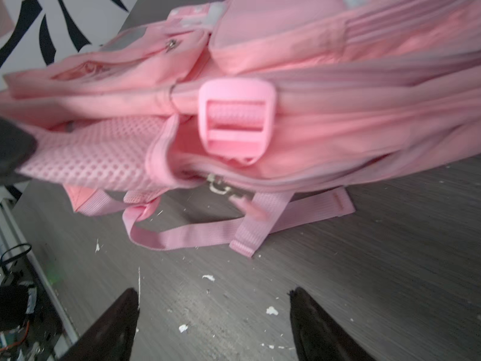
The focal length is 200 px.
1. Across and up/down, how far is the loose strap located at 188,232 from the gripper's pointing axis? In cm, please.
4.8 to the left, then 8.7 down
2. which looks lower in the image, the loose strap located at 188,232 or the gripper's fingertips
the gripper's fingertips
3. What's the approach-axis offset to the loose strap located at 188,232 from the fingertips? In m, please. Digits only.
0.148
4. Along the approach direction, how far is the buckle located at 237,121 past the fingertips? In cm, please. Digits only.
3.7
